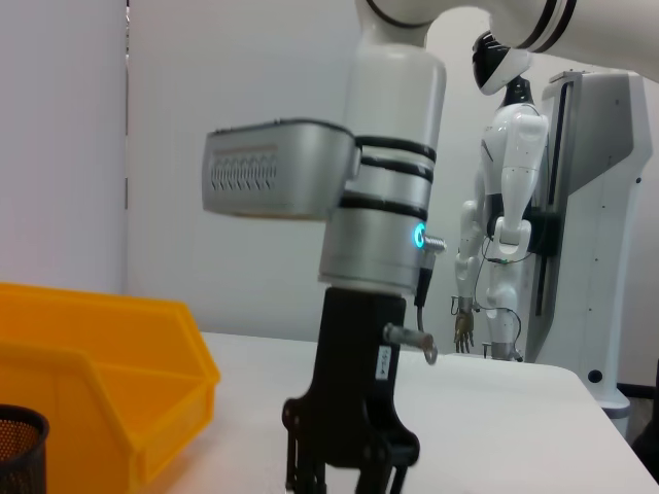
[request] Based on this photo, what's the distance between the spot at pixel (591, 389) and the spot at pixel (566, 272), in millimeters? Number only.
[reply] 386
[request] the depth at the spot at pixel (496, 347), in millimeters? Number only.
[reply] 1907
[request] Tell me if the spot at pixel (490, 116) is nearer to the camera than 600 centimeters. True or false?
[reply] True.
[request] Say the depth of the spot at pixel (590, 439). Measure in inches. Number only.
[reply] 22.9
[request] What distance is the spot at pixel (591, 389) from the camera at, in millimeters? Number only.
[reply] 1993
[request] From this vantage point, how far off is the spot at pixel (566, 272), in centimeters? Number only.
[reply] 194.8
